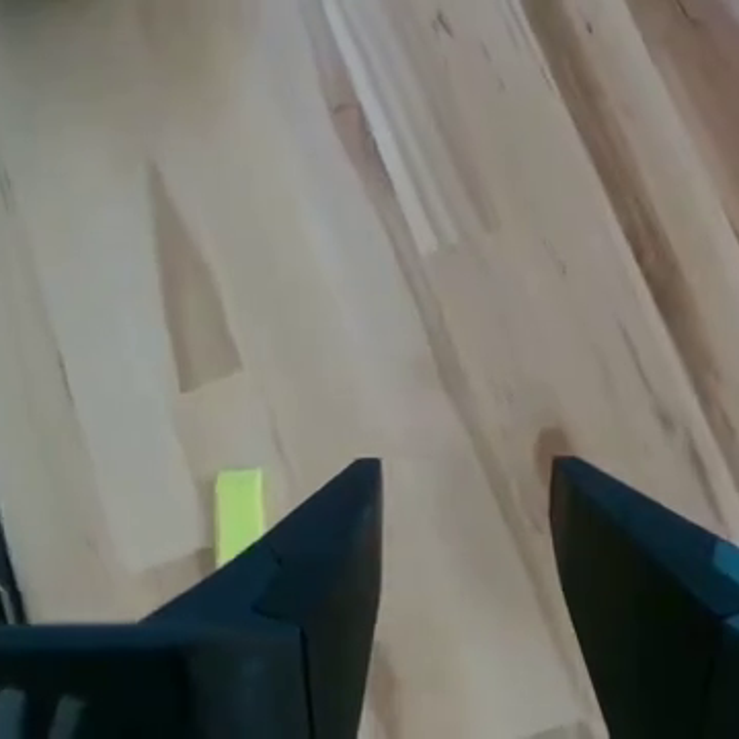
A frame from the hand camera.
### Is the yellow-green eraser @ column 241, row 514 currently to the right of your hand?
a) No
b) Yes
a

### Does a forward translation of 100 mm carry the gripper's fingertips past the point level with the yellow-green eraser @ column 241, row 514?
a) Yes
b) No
b

